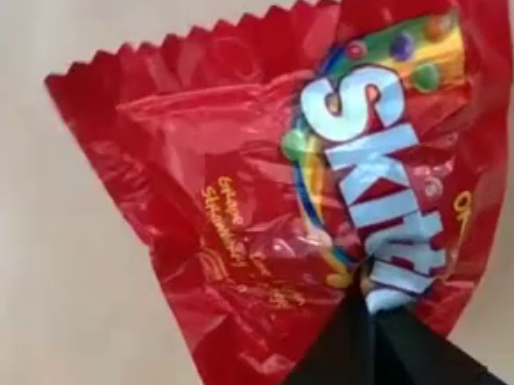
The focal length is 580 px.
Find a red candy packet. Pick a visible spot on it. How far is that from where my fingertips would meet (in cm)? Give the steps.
Where the fingertips would meet: at (375, 331), depth ≈ 11.0 cm
Red candy packet: at (292, 135), depth ≈ 10.1 cm
Ahead = object depth − fingertip depth = 10.1 − 11.0 = -0.9 cm
Right of the fingertips ≈ -1.5 cm
Down from the fingertips ≈ -3.6 cm
Distance = √(ahead² + right² + down²) = √((-0.9)² + (-1.5)² + (-3.6)²) = 4.0 cm
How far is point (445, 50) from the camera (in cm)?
9.6
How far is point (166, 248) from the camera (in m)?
0.114
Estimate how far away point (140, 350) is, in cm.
14.5
